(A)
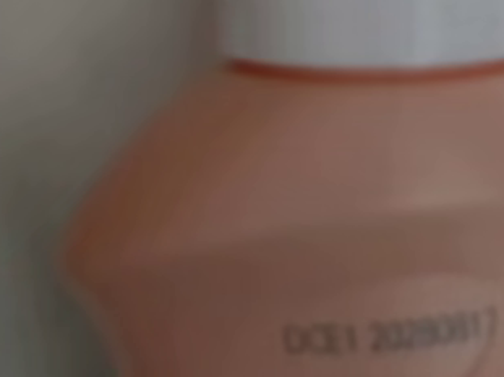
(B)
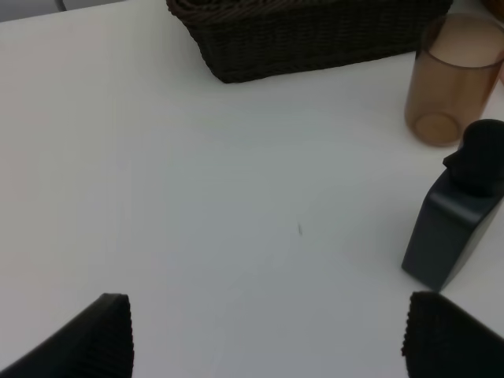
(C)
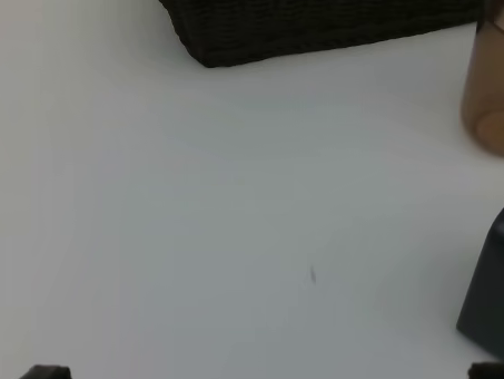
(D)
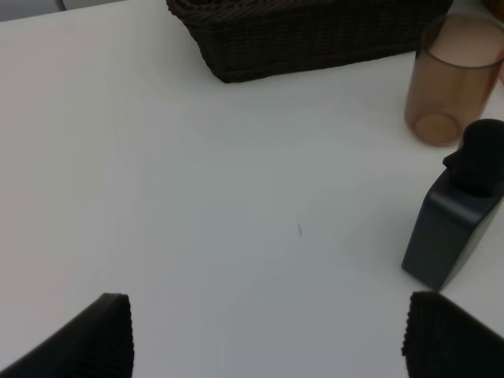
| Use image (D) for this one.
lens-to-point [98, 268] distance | 37.2 centimetres |
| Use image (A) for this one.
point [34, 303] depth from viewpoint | 11.2 centimetres |
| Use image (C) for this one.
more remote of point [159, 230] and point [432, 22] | point [432, 22] |
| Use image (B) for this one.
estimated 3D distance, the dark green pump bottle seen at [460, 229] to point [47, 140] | 36.6 centimetres |
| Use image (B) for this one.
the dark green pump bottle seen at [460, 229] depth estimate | 28.2 centimetres |
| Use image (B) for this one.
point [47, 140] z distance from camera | 45.3 centimetres |
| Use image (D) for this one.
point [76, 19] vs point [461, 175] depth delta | 29.1 centimetres |
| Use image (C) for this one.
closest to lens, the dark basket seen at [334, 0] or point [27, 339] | point [27, 339] |
